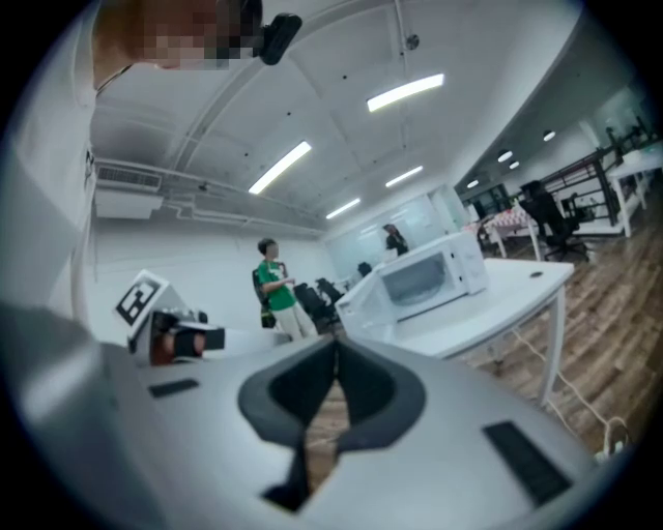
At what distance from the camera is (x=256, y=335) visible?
0.125 metres

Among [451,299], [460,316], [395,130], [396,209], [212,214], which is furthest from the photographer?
[396,209]

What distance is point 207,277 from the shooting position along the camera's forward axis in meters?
2.306

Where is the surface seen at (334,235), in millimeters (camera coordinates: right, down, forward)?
(-79, -982, 6102)

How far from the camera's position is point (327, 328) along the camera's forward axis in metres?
3.191

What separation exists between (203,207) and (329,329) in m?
3.522

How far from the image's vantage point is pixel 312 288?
3493mm

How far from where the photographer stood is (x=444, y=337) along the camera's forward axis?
38.7 centimetres

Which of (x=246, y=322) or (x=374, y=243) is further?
(x=374, y=243)

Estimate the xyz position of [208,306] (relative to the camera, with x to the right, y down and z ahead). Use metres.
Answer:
(-2.139, 0.786, 2.133)

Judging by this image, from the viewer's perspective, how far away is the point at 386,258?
0.691 meters

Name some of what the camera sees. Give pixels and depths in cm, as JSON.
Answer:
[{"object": "microwave", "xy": [429, 273], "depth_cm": 77.5}]

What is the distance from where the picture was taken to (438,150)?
13.127 ft

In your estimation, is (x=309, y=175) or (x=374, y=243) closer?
(x=309, y=175)

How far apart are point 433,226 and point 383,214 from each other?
183.9cm

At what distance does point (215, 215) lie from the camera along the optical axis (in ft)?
7.535

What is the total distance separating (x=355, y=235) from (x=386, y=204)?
5.351ft

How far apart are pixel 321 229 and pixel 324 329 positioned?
4.156 metres
